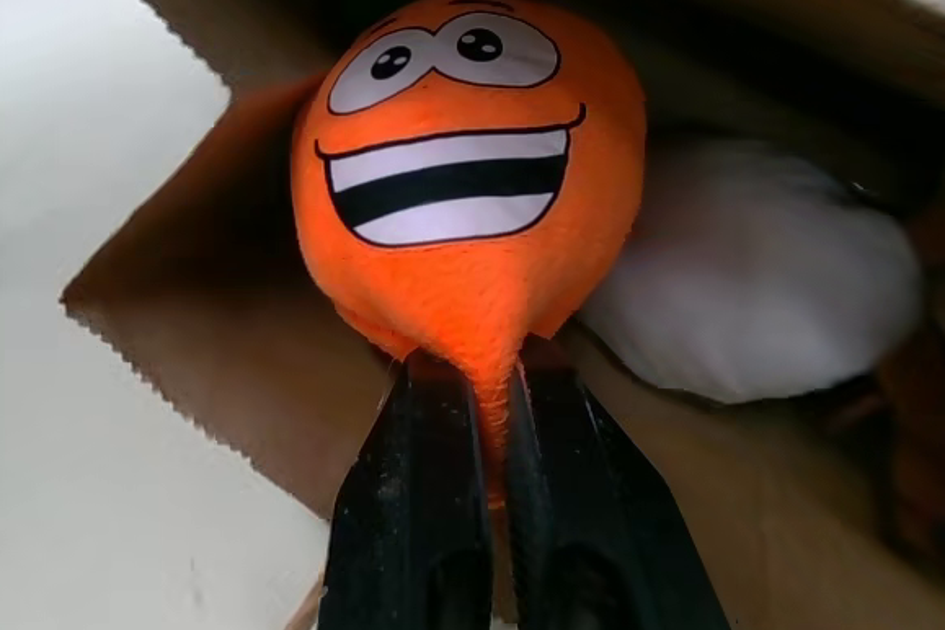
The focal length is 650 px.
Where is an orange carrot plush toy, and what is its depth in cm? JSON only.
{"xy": [467, 149], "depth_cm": 9.7}
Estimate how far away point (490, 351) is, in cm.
8.8
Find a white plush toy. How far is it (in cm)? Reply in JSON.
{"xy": [758, 284], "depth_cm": 13.1}
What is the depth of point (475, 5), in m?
0.120
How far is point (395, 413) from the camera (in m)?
0.079
